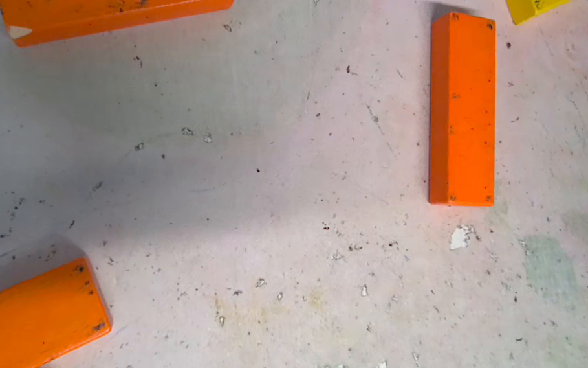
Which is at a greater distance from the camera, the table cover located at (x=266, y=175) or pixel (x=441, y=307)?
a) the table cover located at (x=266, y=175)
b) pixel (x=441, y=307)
b) pixel (x=441, y=307)
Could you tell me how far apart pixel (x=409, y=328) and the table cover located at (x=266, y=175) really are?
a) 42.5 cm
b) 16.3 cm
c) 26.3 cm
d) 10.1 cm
d) 10.1 cm
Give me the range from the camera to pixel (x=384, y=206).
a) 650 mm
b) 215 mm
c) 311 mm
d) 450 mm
b) 215 mm
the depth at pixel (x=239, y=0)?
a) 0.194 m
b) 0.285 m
a) 0.194 m
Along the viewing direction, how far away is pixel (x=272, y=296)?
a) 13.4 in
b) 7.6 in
b) 7.6 in
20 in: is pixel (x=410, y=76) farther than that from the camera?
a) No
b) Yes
a) No
